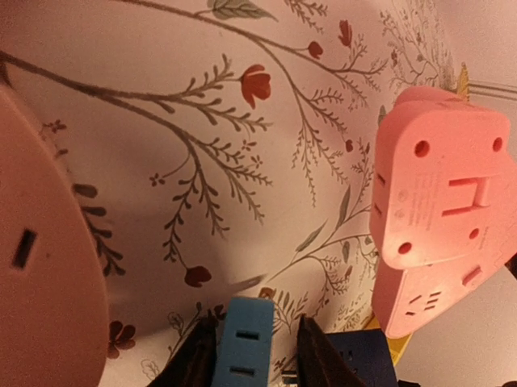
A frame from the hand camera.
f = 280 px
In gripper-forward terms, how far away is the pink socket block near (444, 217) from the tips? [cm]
Looks like 1.0 cm.

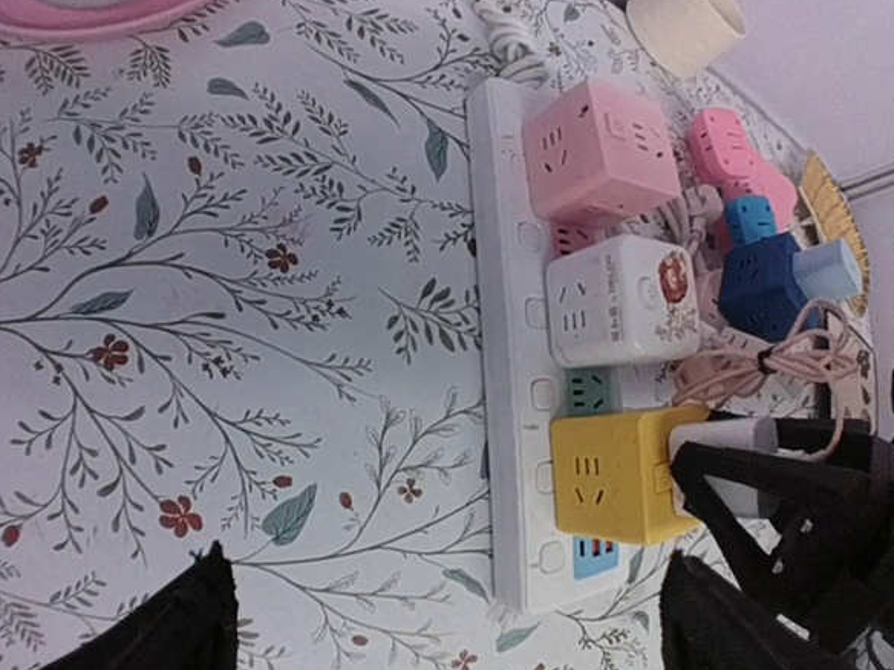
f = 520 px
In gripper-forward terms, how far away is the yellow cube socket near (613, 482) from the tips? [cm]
Looks like 10.3 cm.

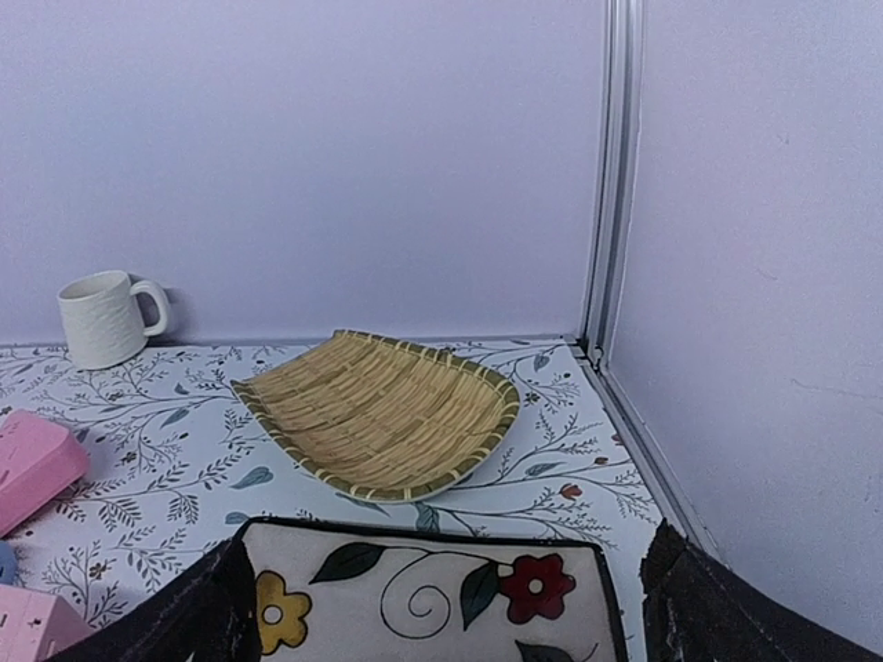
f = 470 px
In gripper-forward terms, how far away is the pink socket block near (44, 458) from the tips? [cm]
Looks like 11.3 cm.

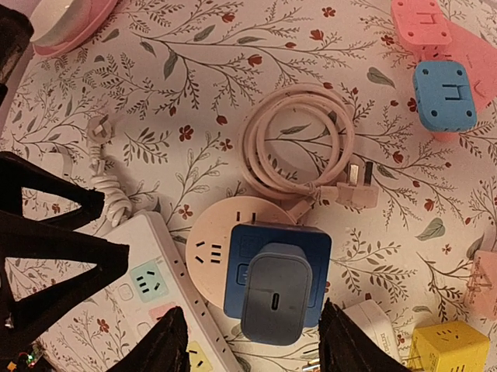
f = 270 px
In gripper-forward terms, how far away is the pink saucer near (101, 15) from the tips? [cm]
Looks like 29.1 cm.

